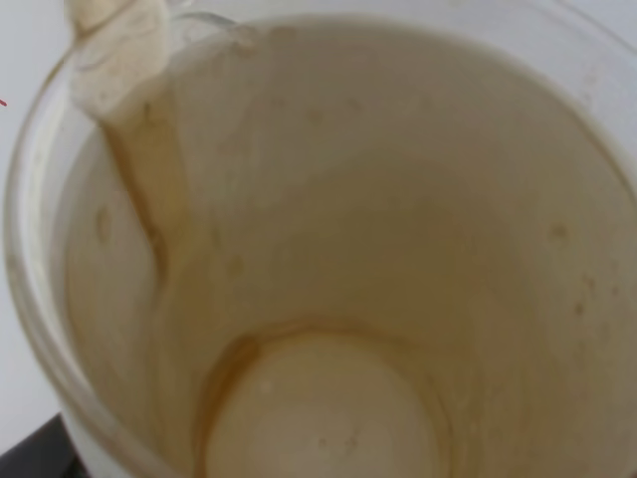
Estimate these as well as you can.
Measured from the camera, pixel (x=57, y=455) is 9 cm away.
